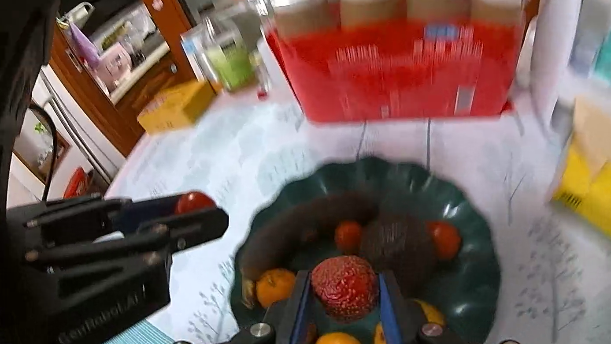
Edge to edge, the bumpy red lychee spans 2.5cm.
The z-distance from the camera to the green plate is 20.2cm.
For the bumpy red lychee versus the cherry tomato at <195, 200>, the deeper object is the cherry tomato.
